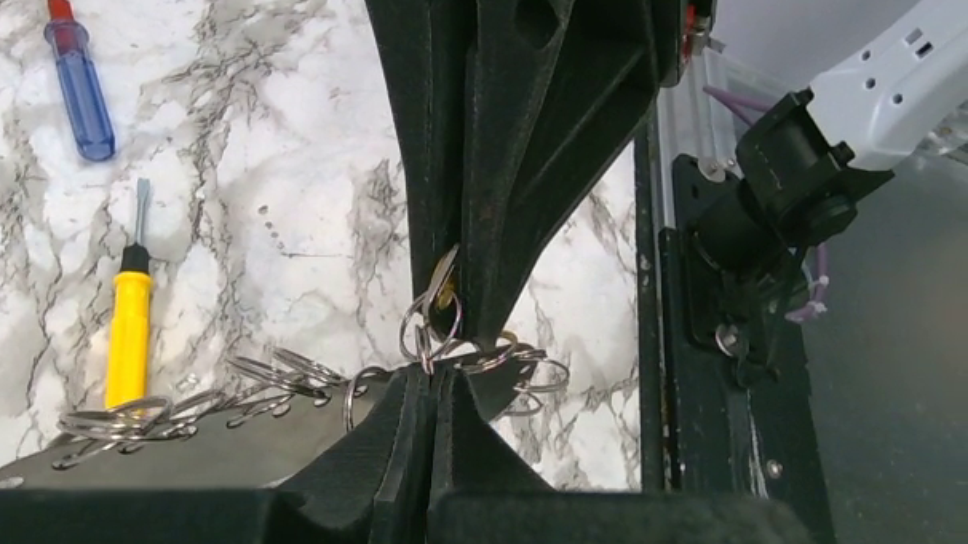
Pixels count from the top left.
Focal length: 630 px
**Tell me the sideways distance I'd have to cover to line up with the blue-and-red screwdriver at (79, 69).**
Left 22.3 centimetres

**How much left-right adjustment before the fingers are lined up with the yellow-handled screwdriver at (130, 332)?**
Left 16.0 centimetres

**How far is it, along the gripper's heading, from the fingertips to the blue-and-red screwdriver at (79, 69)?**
26.6 centimetres

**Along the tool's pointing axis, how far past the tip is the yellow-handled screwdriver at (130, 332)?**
10.8 centimetres

